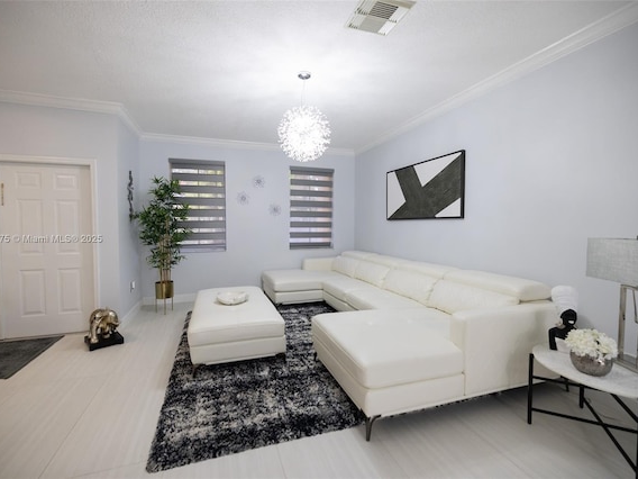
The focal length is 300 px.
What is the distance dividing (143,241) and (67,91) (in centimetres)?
208

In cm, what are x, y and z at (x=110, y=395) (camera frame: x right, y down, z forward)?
(-157, 118, 225)

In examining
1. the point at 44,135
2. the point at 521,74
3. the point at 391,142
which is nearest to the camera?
the point at 521,74

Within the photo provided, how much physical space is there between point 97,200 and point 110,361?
187cm

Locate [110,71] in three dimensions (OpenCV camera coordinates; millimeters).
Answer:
(-1918, -1546, 2738)

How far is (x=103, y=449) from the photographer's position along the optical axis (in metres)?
1.70

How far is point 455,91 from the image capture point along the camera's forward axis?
3.18 metres

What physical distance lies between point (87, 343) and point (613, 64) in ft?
16.9

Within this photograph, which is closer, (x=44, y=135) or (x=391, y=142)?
(x=44, y=135)

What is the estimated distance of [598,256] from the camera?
5.64 ft

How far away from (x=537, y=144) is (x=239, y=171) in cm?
412

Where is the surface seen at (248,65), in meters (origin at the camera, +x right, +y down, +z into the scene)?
(-0.62, -1.53, 2.63)

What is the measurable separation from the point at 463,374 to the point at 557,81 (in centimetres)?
241

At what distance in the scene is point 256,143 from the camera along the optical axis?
5.10 metres

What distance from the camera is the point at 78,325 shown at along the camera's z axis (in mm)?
3576

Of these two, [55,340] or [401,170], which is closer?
[55,340]

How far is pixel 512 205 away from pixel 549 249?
515 mm

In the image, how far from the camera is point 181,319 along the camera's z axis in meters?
4.00

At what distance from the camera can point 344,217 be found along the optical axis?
585 centimetres

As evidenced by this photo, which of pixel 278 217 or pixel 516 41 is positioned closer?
pixel 516 41

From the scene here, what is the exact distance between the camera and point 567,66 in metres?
2.34

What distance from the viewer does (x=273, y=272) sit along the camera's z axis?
5.02 m

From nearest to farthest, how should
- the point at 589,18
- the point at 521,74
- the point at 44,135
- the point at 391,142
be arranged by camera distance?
the point at 589,18, the point at 521,74, the point at 44,135, the point at 391,142
